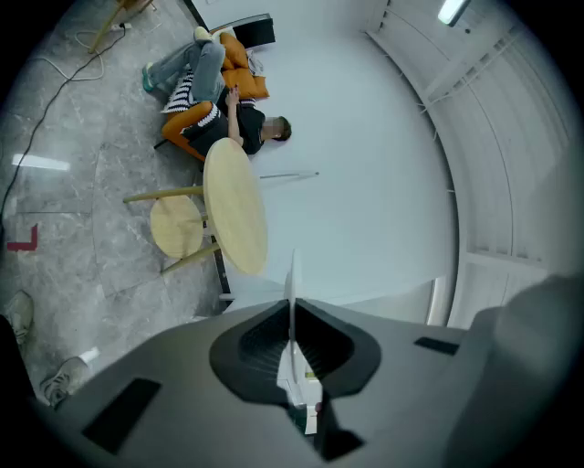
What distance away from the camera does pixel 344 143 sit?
1075mm

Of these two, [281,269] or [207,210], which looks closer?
[207,210]

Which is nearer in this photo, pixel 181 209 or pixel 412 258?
pixel 181 209

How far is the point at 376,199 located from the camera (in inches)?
42.98

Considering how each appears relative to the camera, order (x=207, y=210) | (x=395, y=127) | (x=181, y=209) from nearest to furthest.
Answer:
(x=207, y=210) < (x=181, y=209) < (x=395, y=127)

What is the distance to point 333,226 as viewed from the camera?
1.139 meters

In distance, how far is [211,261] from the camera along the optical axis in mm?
1175

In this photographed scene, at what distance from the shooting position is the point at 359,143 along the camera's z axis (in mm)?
1063

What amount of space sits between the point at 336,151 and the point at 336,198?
1.446 ft

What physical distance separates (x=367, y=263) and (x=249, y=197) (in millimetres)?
1111

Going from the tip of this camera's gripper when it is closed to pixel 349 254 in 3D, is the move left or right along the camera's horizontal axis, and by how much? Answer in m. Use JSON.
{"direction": "right", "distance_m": 0.496}

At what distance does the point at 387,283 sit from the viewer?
1136 millimetres

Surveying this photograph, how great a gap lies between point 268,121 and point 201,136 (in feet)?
1.953

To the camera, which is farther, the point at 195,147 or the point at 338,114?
the point at 338,114

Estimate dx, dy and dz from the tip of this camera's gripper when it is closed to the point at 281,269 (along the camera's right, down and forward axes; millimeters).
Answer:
(-104, 255, 1087)

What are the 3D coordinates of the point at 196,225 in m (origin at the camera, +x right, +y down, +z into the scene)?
(-0.598, -0.058, 0.758)

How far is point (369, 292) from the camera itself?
1.155m

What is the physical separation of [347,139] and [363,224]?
0.798m

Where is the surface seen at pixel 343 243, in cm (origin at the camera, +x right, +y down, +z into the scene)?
(44.2, 7.8, 114.3)

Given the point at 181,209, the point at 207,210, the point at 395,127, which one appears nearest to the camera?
the point at 207,210

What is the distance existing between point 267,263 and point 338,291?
0.698m

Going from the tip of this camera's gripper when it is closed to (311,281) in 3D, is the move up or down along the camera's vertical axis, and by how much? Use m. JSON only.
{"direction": "down", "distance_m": 0.362}

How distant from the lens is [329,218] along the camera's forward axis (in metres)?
1.137

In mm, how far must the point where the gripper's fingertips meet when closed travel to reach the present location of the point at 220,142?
496

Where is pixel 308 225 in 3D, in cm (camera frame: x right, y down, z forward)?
(14.0, -7.8, 115.3)

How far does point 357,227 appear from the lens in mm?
1123

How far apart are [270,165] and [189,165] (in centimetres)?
73.2
